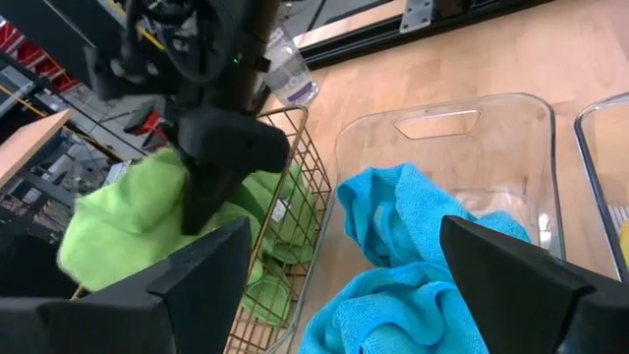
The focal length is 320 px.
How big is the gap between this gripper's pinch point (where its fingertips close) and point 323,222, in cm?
28.8

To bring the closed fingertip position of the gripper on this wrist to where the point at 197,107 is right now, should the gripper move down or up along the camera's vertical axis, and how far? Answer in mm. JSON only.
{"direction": "up", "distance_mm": 71}

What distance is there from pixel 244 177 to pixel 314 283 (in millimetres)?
172

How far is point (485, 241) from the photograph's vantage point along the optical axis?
0.08 meters

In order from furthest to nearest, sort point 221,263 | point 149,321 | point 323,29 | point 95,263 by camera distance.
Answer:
point 323,29, point 95,263, point 221,263, point 149,321

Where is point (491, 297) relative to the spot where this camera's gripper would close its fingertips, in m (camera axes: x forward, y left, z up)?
(-0.029, -0.035, -0.011)

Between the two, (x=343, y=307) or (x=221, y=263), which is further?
(x=343, y=307)

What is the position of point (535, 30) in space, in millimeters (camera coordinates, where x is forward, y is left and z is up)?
(423, -293, 200)

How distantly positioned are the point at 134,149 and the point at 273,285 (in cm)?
296.8

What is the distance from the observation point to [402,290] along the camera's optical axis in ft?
0.76

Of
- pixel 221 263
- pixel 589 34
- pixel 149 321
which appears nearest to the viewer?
pixel 149 321

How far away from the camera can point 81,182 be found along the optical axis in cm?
266.2

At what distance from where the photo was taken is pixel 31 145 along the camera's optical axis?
1456mm

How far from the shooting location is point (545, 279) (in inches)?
2.52

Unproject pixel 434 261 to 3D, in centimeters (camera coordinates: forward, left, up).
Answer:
(23.1, -8.6, -5.9)

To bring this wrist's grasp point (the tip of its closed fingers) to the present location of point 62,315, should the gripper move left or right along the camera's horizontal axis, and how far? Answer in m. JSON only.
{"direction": "left", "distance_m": 0.040}

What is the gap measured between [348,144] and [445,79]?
0.735 ft

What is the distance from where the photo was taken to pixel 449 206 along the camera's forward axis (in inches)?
9.57

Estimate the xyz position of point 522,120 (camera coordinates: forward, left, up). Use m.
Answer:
(0.257, -0.167, 0.048)

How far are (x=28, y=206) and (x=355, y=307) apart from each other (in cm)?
260.5

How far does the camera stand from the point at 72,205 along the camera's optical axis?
5.422ft

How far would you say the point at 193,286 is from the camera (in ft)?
0.22

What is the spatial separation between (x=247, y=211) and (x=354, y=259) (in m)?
0.14

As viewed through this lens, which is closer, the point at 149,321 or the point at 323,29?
the point at 149,321

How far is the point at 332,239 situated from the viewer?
14.96 inches

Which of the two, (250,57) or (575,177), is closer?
(250,57)

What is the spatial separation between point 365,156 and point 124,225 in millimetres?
224
